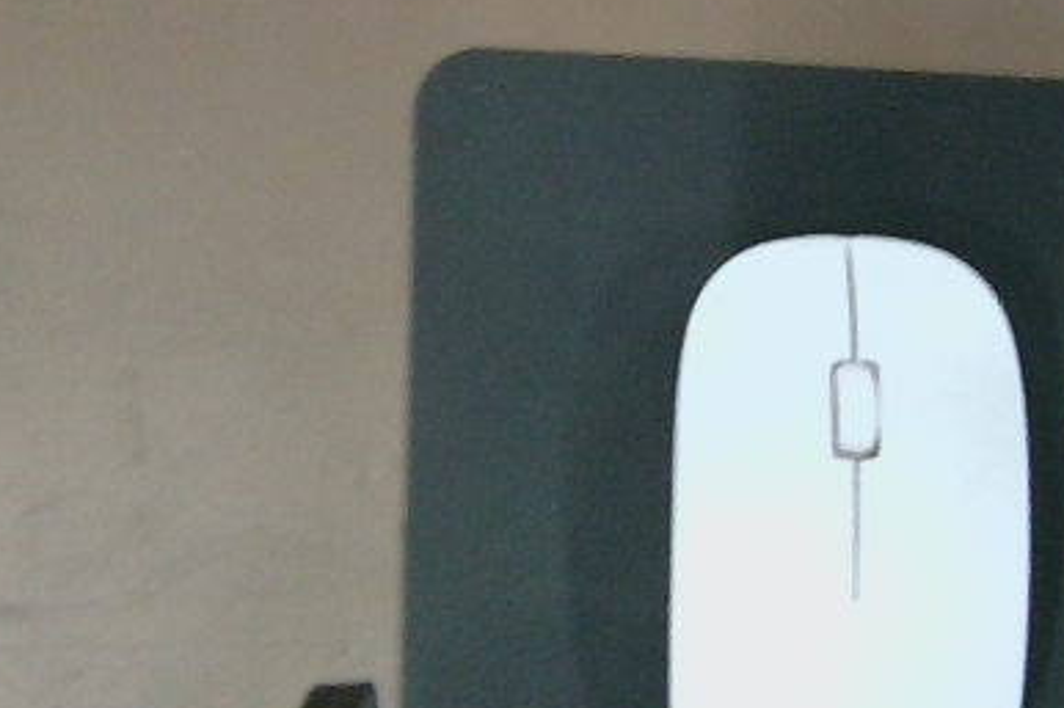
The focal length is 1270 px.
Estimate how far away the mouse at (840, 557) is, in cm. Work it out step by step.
Physical size: about 5.7 cm
Edges: (671, 557), (1029, 557)
Apparent size = 1029 - 671 = 358 px
Distance = focal length * physical size / apparent size = 1270 * 5.7 / 358 = 20.2 cm
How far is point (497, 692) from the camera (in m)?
0.23
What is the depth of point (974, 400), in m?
0.20
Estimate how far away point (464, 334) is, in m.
0.22
